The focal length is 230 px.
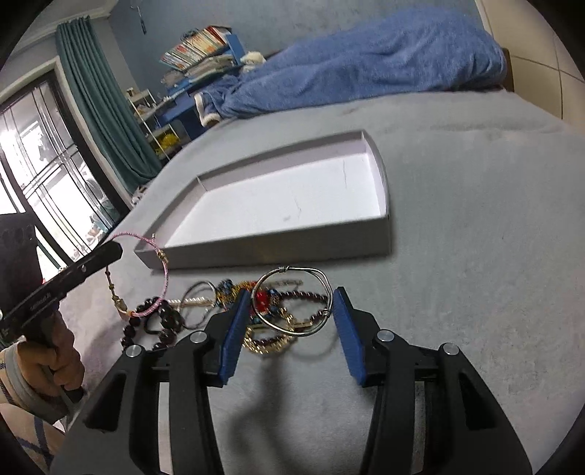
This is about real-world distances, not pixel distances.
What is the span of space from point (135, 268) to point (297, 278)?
0.28 metres

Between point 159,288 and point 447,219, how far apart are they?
0.31 metres

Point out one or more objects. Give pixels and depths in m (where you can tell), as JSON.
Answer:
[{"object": "bracelet", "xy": [163, 263]}, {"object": "silver wire bangle", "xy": [293, 272]}, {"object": "grey tray", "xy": [278, 252], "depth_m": 0.180}, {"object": "curtained window", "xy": [55, 164]}]

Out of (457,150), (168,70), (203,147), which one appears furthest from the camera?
(168,70)

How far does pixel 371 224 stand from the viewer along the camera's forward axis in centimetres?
14.1

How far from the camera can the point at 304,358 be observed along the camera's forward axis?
0.12 metres

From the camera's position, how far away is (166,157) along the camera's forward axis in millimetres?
1925

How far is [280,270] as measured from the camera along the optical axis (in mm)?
172

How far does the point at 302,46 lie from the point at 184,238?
1124 mm

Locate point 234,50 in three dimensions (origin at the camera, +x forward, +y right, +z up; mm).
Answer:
(1171, -406, 1386)

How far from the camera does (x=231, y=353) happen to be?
7.6 centimetres

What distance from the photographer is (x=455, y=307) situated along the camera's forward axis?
0.353ft

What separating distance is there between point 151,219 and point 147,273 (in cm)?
20.2

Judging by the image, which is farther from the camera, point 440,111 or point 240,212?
point 440,111

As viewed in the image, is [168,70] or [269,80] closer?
[269,80]

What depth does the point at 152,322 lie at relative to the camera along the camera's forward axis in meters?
0.19

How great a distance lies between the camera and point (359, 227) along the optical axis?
0.14 m

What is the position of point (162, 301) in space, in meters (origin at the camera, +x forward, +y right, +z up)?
(0.191, -0.126, -0.061)
